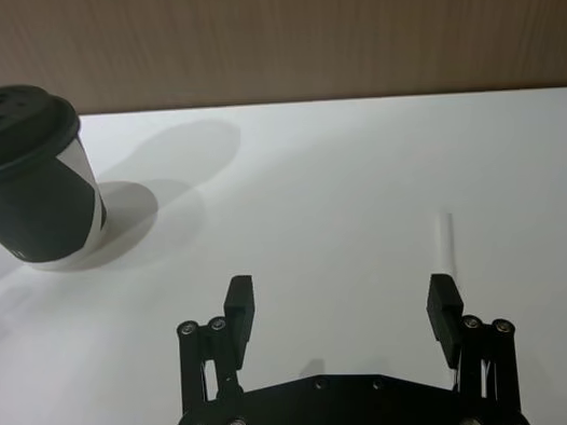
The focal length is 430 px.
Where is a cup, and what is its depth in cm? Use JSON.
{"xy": [33, 193], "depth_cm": 24.1}
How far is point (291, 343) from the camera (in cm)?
26.0
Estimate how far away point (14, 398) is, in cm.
24.1
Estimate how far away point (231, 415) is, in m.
0.109
